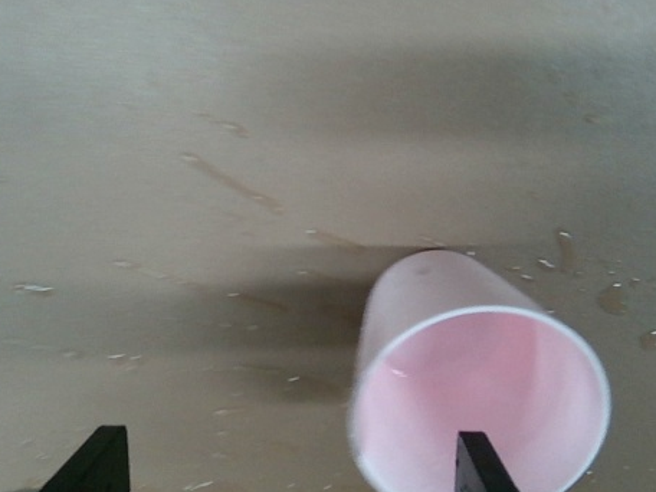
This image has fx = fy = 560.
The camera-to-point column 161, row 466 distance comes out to 27.3cm.
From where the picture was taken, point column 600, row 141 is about 22.4cm away.
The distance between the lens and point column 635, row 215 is 23.4cm.
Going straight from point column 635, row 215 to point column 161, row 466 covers 24.7cm.
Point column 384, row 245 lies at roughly 23.7cm from the camera.
